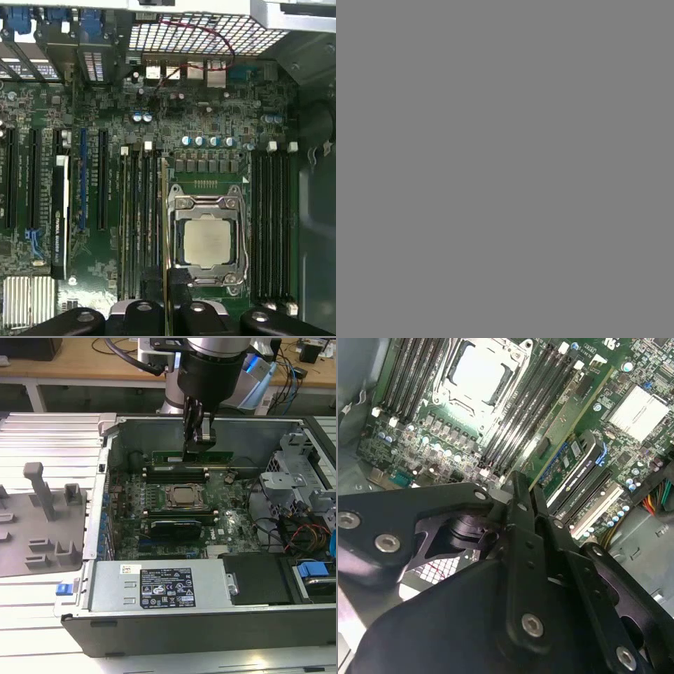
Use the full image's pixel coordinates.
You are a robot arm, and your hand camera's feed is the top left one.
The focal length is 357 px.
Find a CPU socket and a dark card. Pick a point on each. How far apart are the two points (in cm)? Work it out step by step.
CPU socket: pixel (205, 241), depth: about 32.2 cm
Dark card: pixel (60, 214), depth: about 25.2 cm
Gap across the image: about 12.2 cm
Depth gap = 32.2 - 25.2 = 7.0 cm
Straight-line distance = sqrt(gap across the image^2 + depth gap^2) = sqrt(12.2^2 + 7.0^2) = 14.1 cm
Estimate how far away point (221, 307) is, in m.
0.12
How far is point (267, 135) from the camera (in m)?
0.34
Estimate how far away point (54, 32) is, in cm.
21.7
